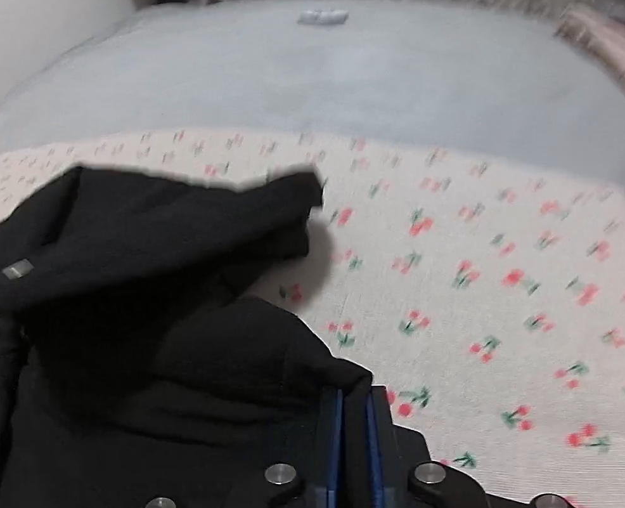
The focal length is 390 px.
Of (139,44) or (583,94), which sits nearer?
(583,94)

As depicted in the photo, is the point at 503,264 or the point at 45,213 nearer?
the point at 503,264

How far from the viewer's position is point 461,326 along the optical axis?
16.0 centimetres

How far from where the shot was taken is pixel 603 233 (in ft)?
0.623

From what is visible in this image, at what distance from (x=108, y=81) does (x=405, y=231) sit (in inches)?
22.22

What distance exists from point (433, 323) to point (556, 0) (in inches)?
75.87

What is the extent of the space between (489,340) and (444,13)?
2.692 feet

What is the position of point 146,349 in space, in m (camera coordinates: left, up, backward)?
(0.069, -0.037, -0.147)

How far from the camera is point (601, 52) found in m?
0.471

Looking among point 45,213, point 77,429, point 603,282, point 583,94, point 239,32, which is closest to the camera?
point 77,429

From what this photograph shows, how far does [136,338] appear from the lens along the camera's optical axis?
0.151m

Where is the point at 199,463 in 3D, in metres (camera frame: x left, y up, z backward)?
(0.042, -0.074, -0.122)

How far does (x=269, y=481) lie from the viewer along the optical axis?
0.070 meters

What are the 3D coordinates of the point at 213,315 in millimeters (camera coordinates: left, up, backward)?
(40, -24, -152)

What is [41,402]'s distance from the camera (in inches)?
5.31

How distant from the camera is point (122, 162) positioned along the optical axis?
0.299m

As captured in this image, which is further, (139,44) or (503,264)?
(139,44)

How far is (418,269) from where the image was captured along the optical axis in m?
0.186

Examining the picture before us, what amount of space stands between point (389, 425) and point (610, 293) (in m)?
0.153

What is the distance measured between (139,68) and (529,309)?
2.059 ft

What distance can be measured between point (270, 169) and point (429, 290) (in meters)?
0.140

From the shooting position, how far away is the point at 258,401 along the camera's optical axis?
135 mm

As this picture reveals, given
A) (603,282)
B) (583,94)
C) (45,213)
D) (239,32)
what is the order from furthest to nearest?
(239,32) → (583,94) → (45,213) → (603,282)
